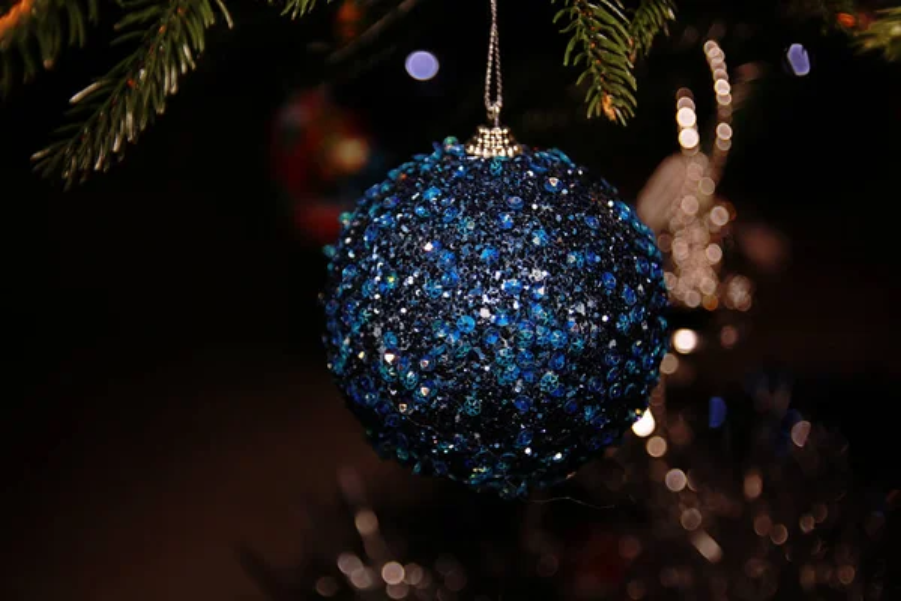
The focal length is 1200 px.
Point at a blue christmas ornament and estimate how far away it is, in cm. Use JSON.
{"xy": [494, 314], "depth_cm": 26.4}
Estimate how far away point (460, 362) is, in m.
0.27
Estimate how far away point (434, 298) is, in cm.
26.6
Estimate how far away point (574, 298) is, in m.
0.27
